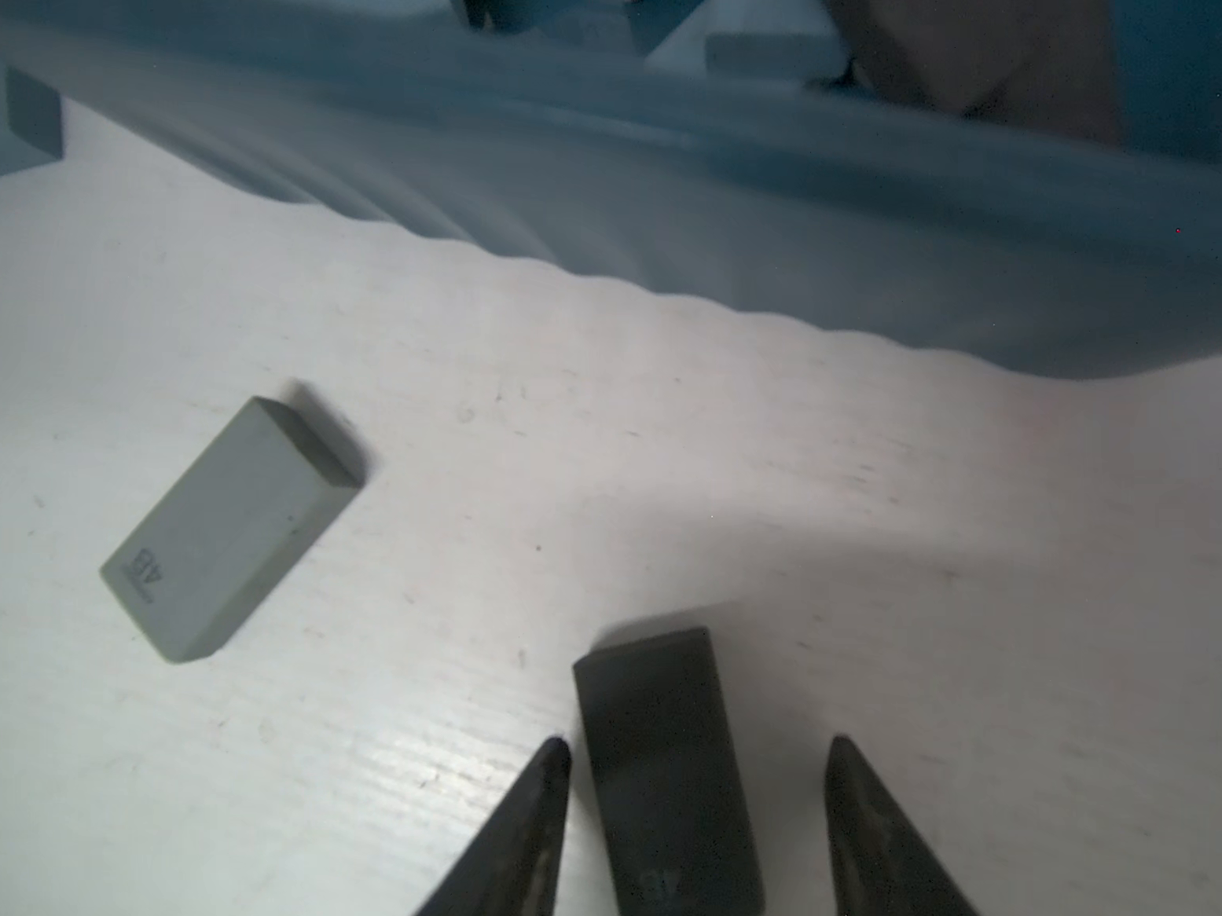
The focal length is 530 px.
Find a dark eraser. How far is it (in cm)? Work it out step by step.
Position in the image: (673, 810)
Opposite edges: (597, 799), (737, 771)
Apparent size = sqrt((737 - 597)**2 + (799 - 771)**2) = 143 px
True size ~ 2.4 cm
Distance = focal length * true size / apparent size = 530 * 2.4 / 143 = 8.9 cm
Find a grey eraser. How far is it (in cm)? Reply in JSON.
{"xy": [265, 489], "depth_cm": 10.0}
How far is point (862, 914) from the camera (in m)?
0.076
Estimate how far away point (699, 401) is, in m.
0.103
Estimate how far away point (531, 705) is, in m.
0.102
